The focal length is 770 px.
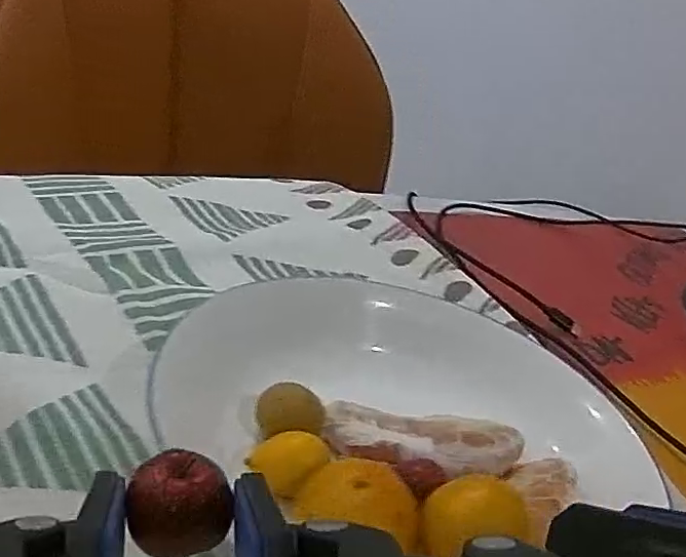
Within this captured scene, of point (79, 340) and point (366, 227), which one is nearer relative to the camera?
point (79, 340)

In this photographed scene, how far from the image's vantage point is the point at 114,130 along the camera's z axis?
698 millimetres

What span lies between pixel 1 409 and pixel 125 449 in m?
0.049

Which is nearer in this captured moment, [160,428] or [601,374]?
[160,428]

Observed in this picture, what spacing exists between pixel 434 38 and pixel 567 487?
1.037 meters

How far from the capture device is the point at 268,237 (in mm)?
457

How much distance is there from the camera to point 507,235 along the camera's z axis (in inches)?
24.21

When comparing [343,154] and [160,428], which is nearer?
[160,428]

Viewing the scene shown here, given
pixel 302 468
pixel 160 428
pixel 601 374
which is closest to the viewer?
pixel 160 428

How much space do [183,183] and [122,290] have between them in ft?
0.553

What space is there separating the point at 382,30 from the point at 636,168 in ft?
1.866

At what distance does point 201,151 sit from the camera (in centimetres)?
79.3

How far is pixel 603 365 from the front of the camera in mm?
457

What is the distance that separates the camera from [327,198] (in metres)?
0.548

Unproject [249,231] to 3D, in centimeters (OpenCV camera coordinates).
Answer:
(-5.6, -2.8, 45.8)

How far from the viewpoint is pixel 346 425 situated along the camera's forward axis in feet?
0.962

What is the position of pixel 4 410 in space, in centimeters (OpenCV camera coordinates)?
(-12.3, 4.9, 25.7)

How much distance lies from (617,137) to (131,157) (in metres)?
0.618

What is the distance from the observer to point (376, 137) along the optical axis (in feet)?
2.755

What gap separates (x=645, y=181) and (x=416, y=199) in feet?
1.447

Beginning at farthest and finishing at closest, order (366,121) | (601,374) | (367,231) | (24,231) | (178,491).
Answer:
(366,121) > (367,231) > (601,374) > (24,231) > (178,491)

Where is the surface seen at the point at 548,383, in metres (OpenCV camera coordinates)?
(0.096, 0.047, 0.342)

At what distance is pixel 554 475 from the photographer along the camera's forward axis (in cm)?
29.0
